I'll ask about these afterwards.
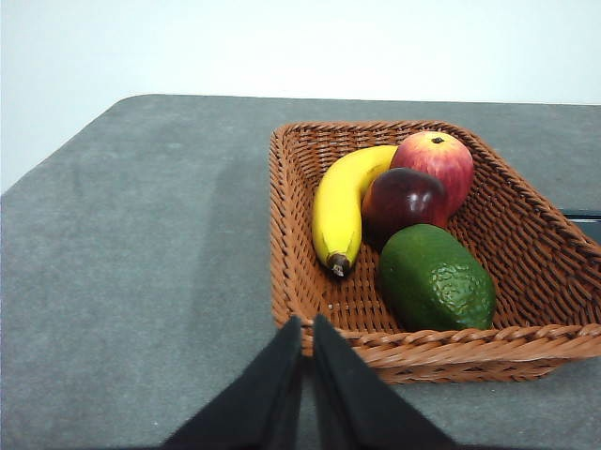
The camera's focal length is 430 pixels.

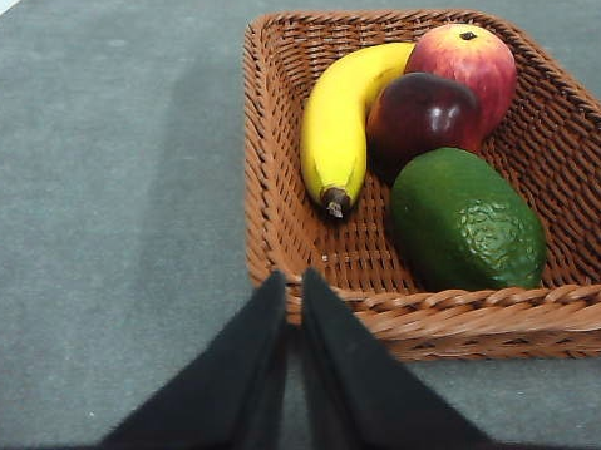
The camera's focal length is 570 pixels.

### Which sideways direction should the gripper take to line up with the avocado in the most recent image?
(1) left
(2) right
(2) right

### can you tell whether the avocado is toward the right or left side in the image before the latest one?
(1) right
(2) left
(1) right

